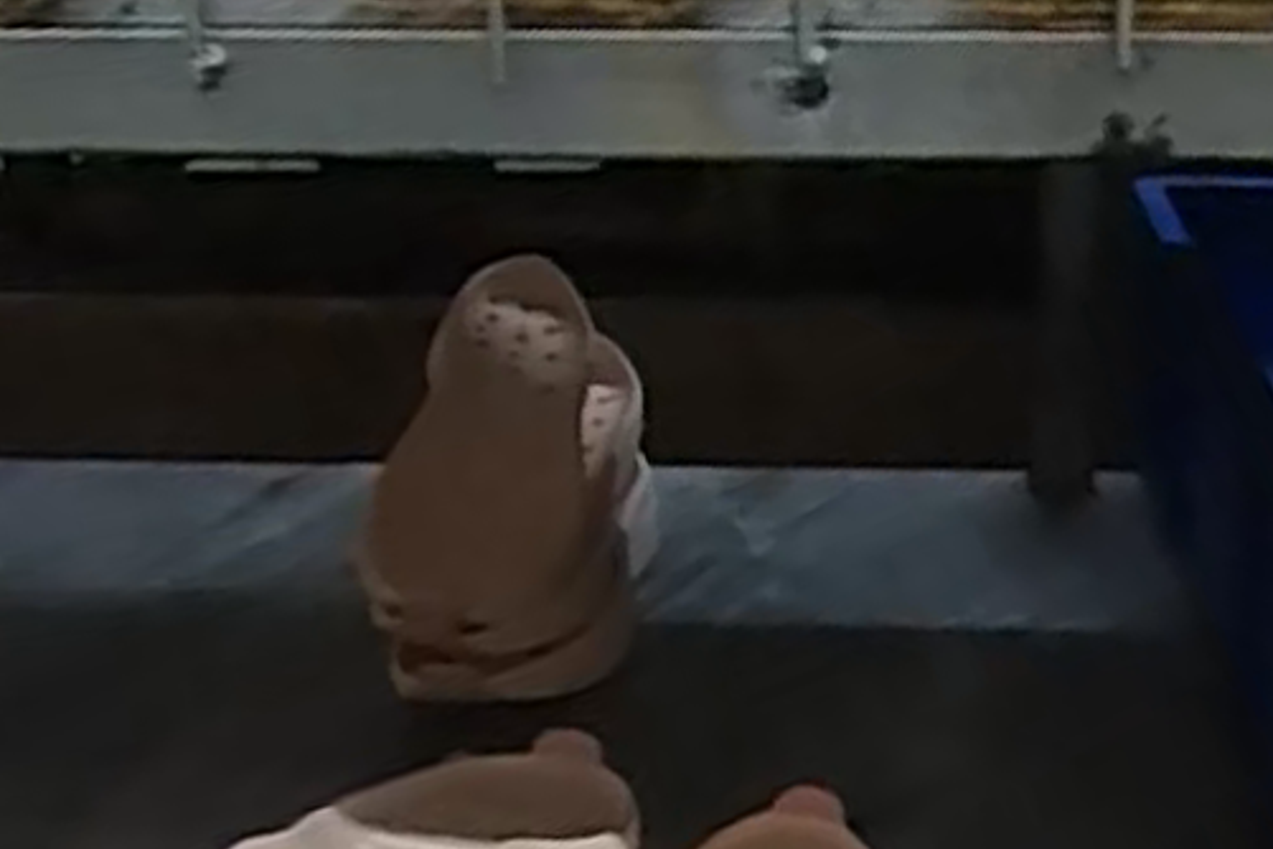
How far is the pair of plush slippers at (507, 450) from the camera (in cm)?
95.1
